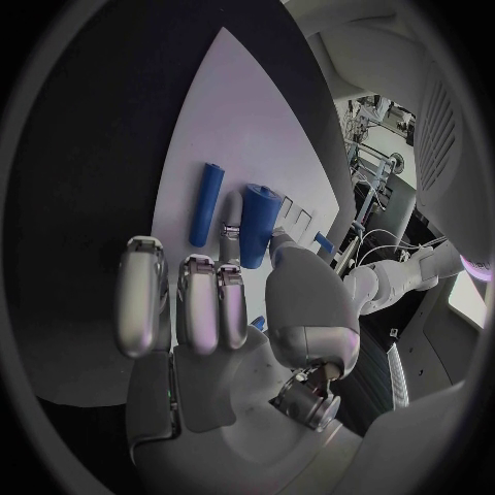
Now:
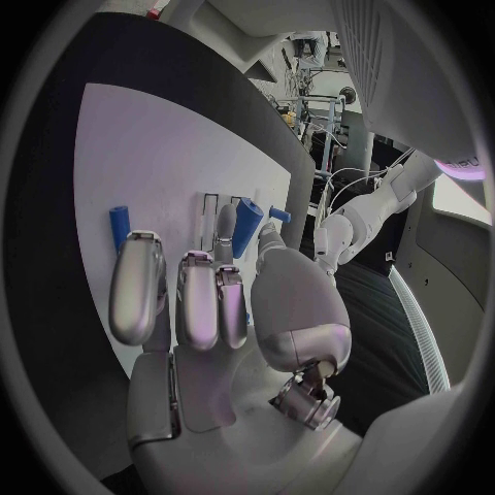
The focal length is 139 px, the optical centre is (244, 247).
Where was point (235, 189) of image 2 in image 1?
[302, 199]
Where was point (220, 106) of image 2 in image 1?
[314, 123]
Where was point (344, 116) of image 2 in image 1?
[391, 178]
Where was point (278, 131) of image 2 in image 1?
[341, 166]
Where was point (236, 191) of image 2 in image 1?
[302, 201]
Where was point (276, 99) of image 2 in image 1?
hidden
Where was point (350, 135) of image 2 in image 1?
[391, 199]
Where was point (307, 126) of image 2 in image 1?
[354, 173]
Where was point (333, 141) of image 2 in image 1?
[374, 198]
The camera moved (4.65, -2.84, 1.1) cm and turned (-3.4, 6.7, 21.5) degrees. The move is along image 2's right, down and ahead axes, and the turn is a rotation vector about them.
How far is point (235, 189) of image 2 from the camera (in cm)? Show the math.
In image 1: (302, 199)
Lens distortion: too large to triangulate
Estimated depth ≈ 18.0 cm
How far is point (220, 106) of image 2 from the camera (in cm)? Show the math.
In image 1: (314, 123)
Lens distortion: too large to triangulate
Estimated depth ≈ 12.4 cm
